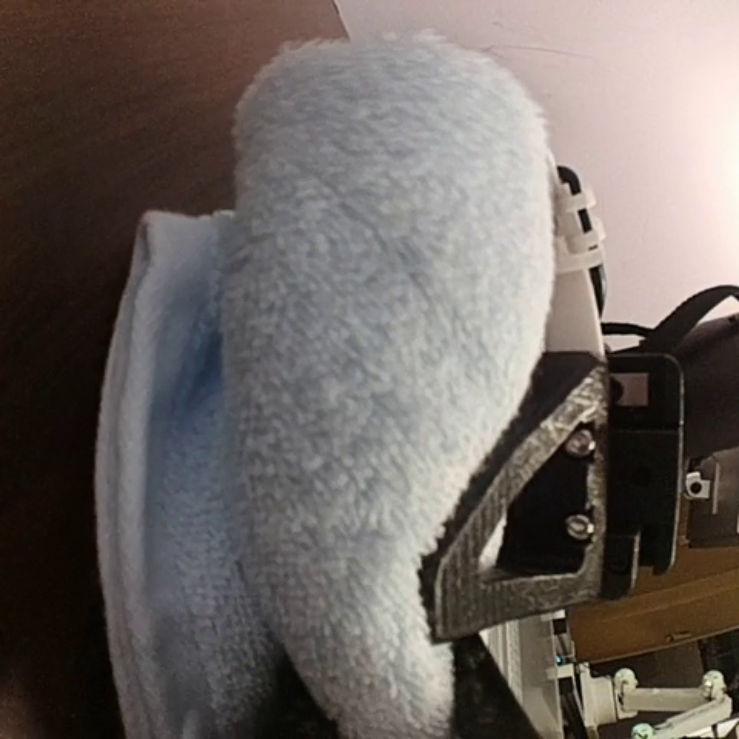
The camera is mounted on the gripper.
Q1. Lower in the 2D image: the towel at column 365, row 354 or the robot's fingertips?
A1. the robot's fingertips

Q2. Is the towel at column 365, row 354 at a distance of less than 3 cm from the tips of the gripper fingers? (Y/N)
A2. N

